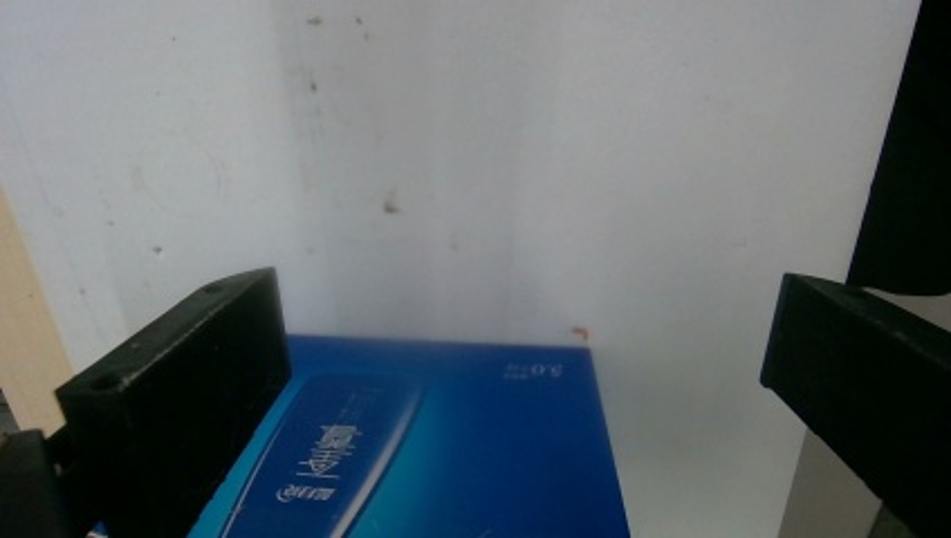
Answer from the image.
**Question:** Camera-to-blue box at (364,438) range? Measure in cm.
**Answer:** 22.1cm.

